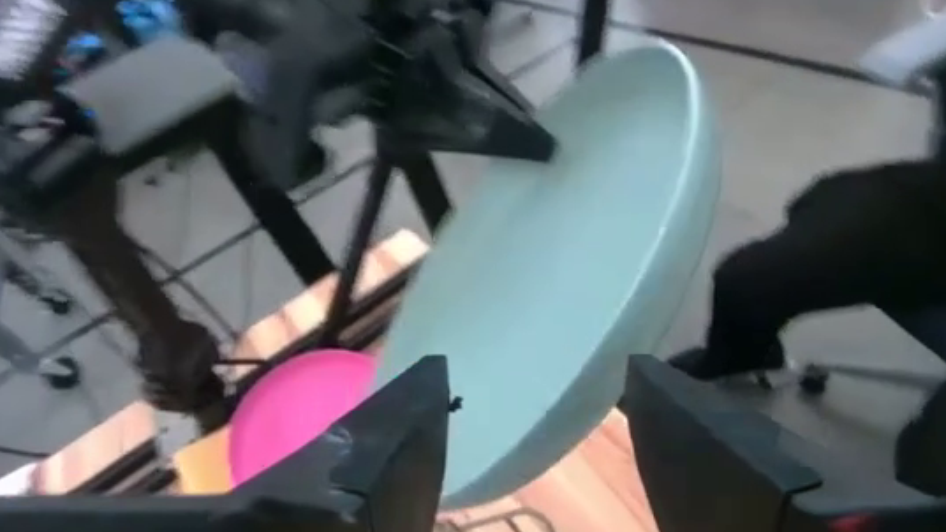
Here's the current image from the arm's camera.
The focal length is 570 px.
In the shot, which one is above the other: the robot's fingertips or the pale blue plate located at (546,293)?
the pale blue plate located at (546,293)
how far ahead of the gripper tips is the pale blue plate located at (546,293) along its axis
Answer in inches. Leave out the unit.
5.1
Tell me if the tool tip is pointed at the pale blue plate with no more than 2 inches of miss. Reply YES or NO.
YES
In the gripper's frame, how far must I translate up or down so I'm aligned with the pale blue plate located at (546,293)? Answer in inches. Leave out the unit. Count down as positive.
1.2
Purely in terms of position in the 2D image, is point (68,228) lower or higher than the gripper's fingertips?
higher
